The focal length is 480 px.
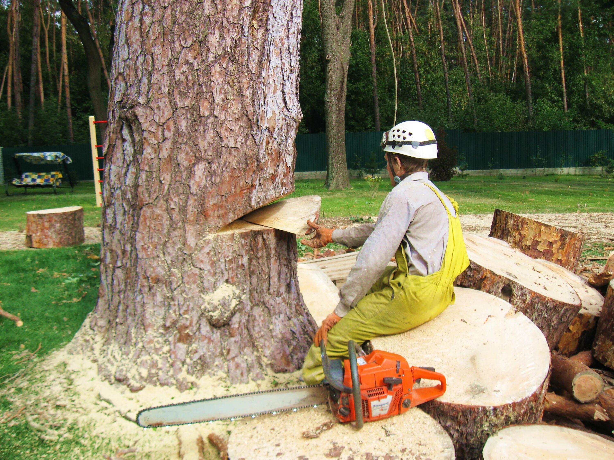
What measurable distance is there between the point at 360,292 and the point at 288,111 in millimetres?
1040

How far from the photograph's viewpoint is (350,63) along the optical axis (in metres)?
28.2

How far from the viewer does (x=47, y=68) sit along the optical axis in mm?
28547

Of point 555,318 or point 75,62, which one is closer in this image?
point 555,318

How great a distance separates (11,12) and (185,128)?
27471mm

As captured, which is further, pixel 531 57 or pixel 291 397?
pixel 531 57

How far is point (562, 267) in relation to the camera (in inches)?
165

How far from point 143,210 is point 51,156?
1274 centimetres

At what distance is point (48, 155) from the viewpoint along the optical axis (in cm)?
1327

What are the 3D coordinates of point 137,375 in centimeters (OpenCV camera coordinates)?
(-86, 74, 242)

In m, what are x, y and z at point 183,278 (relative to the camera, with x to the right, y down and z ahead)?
(-0.63, 0.24, 2.42)

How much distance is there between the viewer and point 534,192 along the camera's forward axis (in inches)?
551

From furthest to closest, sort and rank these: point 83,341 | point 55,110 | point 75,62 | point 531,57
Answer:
point 531,57
point 75,62
point 55,110
point 83,341

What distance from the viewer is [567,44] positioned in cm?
3384

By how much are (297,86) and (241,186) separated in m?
0.69

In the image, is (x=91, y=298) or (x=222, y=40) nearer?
(x=222, y=40)

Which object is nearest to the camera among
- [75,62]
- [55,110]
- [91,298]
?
[91,298]

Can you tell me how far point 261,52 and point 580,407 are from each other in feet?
8.79

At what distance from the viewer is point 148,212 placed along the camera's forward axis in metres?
2.40

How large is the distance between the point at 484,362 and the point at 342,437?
2.60 ft

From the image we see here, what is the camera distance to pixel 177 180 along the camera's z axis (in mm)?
2371

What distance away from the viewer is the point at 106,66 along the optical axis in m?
24.8

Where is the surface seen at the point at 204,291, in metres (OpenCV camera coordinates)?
(-0.52, 0.31, 2.45)
